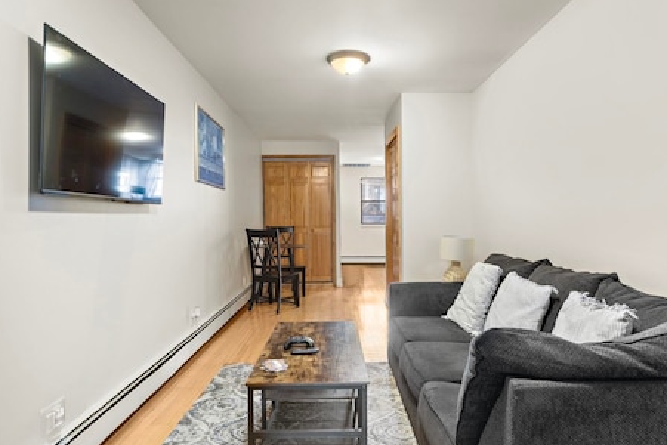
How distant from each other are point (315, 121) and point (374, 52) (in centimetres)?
255

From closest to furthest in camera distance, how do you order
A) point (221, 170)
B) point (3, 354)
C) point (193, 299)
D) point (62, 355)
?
point (3, 354)
point (62, 355)
point (193, 299)
point (221, 170)

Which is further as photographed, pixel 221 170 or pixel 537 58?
pixel 221 170

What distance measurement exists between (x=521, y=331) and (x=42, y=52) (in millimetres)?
2011

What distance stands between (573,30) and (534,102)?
23.1 inches

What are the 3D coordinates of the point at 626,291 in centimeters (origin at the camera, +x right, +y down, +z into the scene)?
(121, 29, 178)

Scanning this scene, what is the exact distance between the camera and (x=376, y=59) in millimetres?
3526

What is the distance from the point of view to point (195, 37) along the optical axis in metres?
3.09

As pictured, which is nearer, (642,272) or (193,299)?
(642,272)

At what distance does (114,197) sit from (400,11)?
6.49 ft

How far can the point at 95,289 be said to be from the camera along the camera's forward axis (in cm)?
220

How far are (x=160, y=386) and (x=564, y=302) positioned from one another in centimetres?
253

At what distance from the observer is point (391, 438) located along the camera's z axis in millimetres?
2241

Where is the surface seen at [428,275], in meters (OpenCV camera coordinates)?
(0.97, 0.54, 4.47)

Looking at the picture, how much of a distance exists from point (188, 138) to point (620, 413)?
3.43 metres

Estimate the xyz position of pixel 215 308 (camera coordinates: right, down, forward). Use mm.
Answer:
(-1158, 841, 4335)

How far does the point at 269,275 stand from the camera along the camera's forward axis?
565 cm

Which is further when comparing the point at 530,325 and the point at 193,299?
the point at 193,299

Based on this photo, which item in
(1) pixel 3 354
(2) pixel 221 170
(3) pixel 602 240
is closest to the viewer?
(1) pixel 3 354

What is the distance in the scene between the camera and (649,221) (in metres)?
1.91

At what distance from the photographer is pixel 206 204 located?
4.16 metres

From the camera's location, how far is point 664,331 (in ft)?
3.53

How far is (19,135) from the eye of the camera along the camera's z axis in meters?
1.67
